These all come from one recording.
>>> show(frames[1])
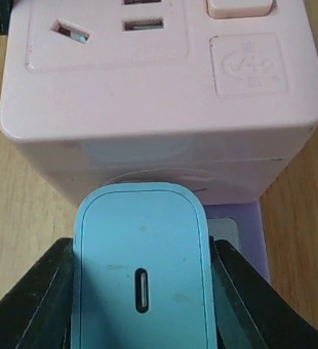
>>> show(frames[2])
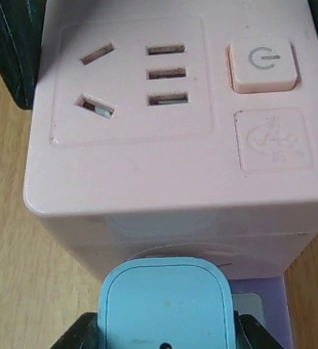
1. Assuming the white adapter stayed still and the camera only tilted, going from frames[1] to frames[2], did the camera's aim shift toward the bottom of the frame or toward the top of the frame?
toward the top of the frame
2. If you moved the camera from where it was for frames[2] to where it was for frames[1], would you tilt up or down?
down
